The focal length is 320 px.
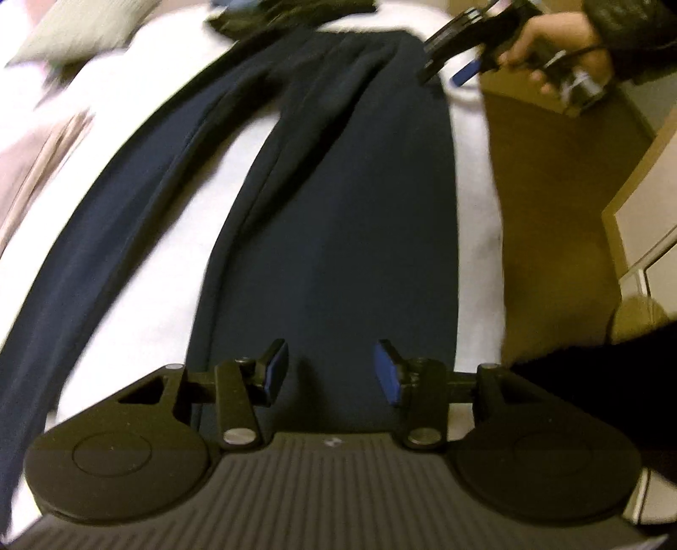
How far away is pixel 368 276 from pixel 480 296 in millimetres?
84

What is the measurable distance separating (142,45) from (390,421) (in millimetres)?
852

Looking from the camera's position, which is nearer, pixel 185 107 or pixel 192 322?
pixel 192 322

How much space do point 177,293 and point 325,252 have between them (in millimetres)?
116

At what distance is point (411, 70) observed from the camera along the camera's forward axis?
1.083 ft

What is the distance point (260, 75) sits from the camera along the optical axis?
255mm

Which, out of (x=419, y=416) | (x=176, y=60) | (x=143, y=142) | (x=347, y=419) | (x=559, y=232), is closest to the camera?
(x=419, y=416)

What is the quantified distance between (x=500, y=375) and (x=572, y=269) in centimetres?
111.4

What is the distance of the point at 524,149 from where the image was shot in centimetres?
110.2

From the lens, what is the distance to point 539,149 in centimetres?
110.6

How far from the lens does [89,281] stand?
0.222m

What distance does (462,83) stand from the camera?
0.322 m

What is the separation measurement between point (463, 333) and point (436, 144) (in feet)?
0.595

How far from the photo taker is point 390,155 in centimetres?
26.4

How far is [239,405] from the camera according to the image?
7.4 centimetres

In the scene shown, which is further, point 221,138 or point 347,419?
point 221,138

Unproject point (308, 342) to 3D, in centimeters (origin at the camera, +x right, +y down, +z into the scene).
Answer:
(-2.0, 4.1, 19.6)

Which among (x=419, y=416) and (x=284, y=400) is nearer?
(x=419, y=416)

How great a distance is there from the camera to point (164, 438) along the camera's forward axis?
5.4cm

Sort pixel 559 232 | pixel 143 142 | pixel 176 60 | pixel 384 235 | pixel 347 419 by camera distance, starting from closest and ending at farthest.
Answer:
pixel 347 419
pixel 384 235
pixel 143 142
pixel 176 60
pixel 559 232

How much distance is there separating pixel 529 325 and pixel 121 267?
3.144 feet

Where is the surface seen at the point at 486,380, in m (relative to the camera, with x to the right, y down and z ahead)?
(0.045, 0.031, 0.085)

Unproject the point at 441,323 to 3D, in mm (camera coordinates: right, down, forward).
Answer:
(68, 30, 199)
